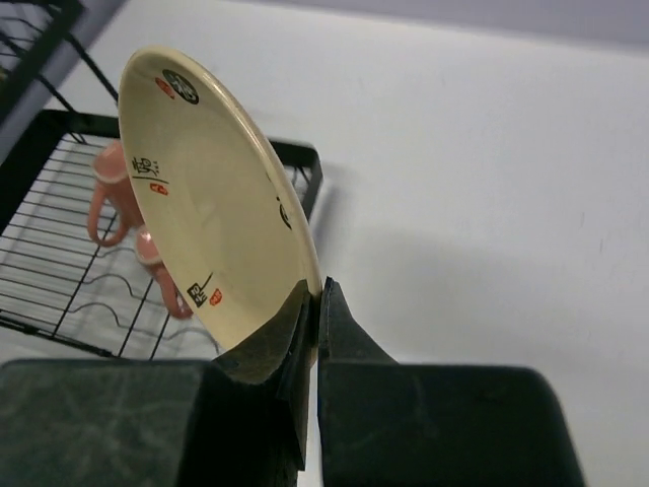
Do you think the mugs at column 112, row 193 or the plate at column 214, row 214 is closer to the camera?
The plate
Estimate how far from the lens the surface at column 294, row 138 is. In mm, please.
562 mm
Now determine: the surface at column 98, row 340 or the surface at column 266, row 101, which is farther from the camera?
The surface at column 266, row 101
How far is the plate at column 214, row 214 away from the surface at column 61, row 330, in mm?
384 mm
